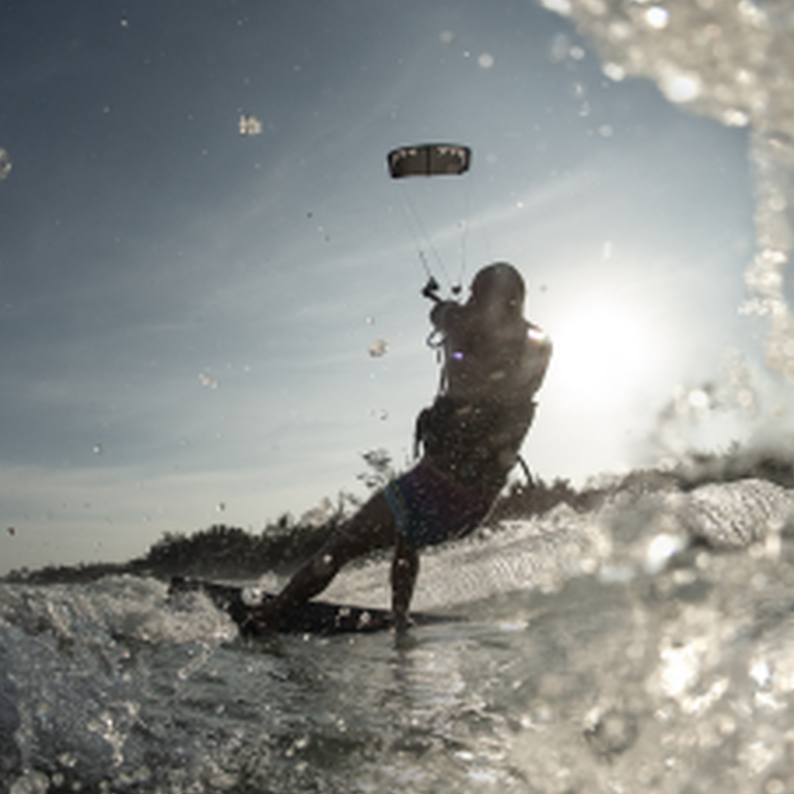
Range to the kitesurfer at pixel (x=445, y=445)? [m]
3.399
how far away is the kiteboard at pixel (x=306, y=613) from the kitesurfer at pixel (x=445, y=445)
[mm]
963
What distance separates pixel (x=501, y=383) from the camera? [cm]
344.1
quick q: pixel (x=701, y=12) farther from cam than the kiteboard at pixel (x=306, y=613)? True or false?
False.
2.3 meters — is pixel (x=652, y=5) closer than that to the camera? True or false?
True.
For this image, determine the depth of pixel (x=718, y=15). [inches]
52.9
